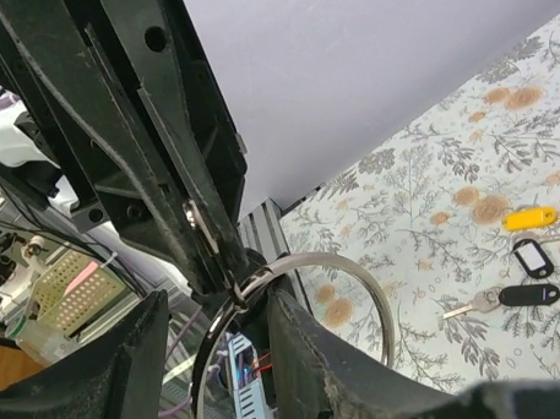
Please say distance from gripper finger tip until the yellow-tagged key at (544, 215). Use cm. Digits only. -> 44.8
From the fingertips, how far forward (along the gripper axis) is the black tag at (537, 294)? Use cm. Digits only. -> 15.2
How far ahead of the fingertips is the bare key at (484, 300), measured along the gripper's pointing direction? Use cm. Digits only. -> 16.5
Left of the end effector or right of it, where's the black tag at (537, 294)? -> right
how far left or right do the fingers have to go to be in line with the bare key at (484, 300)
Use cm. -> right: 25.1
